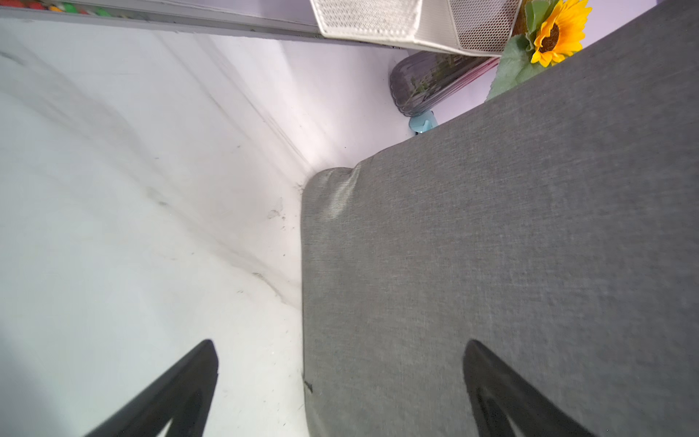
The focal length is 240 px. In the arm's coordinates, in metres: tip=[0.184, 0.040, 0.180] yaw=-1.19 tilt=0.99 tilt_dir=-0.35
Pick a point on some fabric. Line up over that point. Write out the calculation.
Fabric: pixel (513, 232)
Where the gripper would land: (207, 309)
Gap right in the image ≈ 0.085 m
Gap up in the image ≈ 0.048 m
Image right, in the arm's axes = (cos(yaw), sin(yaw)) = (cos(-1.19), sin(-1.19)) = (0.372, -0.928)
Image up, in the arm's axes = (-sin(yaw), cos(yaw)) = (0.928, 0.372)
Move = gap right * image right + gap up * image up = 0.085 * (0.372, -0.928) + 0.048 * (0.928, 0.372) = (0.076, -0.061) m
New position = tip + move = (0.184, 0.040) + (0.076, -0.061) = (0.260, -0.021) m
Distance to move = sqrt(0.076^2 + (-0.061)^2) = 0.097 m
Already lined up (within 0.02 m)? 0.097 >= 0.02, so no
